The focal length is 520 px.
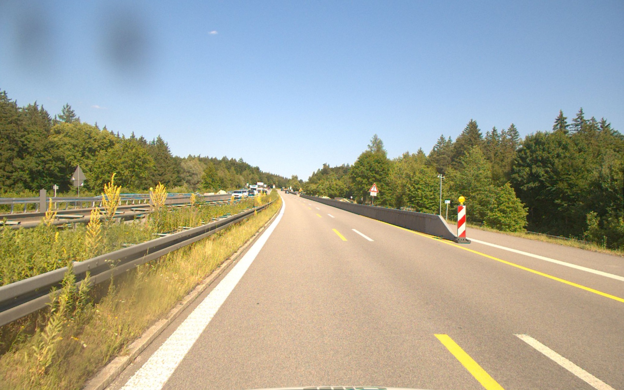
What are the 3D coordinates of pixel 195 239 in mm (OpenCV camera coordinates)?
(-2524, 950, 10928)

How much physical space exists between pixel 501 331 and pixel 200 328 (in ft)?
11.3

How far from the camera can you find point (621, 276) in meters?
10.2

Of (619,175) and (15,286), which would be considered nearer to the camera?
(15,286)

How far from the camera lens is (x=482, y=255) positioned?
13455 mm

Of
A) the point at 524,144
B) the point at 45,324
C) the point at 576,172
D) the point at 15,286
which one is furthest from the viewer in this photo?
the point at 524,144

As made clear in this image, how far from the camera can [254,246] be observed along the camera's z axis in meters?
15.4

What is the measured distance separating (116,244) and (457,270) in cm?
677

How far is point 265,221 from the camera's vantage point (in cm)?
2507

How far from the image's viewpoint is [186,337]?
5.68 meters

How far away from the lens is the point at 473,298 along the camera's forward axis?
7.77m

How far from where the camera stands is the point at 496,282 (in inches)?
364

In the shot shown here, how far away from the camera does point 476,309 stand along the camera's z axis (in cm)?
714

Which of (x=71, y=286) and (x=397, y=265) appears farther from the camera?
(x=397, y=265)

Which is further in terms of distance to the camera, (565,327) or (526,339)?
(565,327)

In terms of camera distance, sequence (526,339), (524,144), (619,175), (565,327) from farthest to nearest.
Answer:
(524,144), (619,175), (565,327), (526,339)

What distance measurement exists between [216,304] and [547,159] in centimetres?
6251

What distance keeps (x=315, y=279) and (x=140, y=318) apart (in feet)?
14.4

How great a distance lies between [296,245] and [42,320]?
36.1ft

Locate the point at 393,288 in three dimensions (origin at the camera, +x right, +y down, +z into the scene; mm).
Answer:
(1260, 1528, 8717)

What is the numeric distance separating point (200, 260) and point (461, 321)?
4988mm

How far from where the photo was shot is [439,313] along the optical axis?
697 cm

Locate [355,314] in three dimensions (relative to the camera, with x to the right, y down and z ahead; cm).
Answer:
(49, 152, 686)
